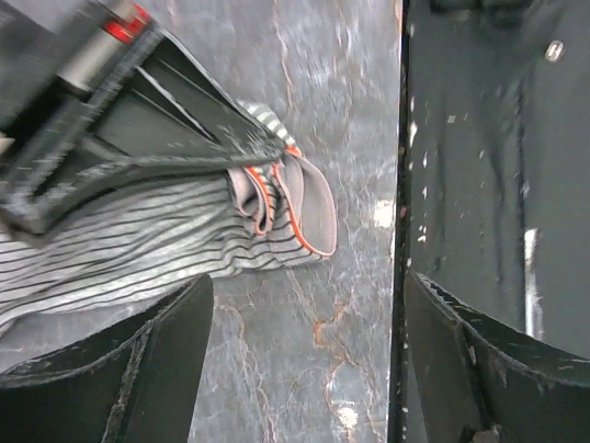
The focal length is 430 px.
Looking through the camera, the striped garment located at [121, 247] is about 25.5 cm away.
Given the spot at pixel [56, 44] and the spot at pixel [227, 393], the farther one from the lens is the spot at pixel [227, 393].
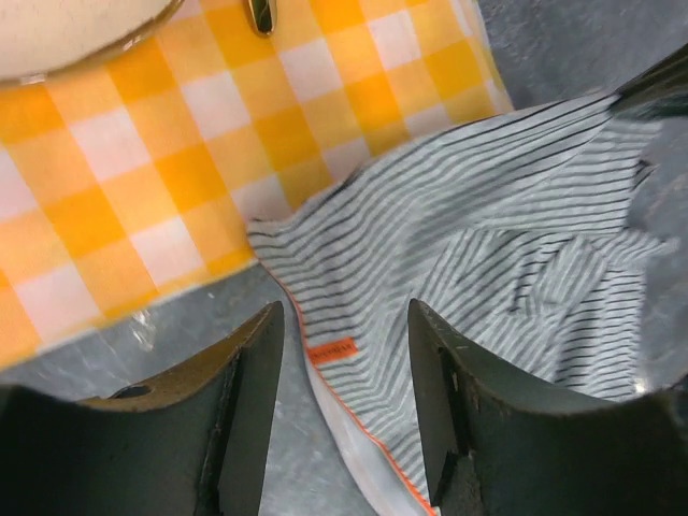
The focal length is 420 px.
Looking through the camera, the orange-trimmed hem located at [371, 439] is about 25.4 cm away.
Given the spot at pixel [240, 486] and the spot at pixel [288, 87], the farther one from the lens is the spot at pixel [288, 87].
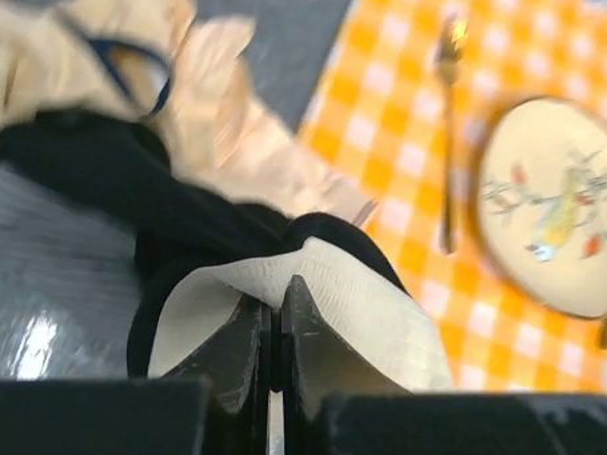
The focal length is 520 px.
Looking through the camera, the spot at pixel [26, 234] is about 29.3 cm away.
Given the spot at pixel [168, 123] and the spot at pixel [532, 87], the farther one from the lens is the spot at pixel [532, 87].
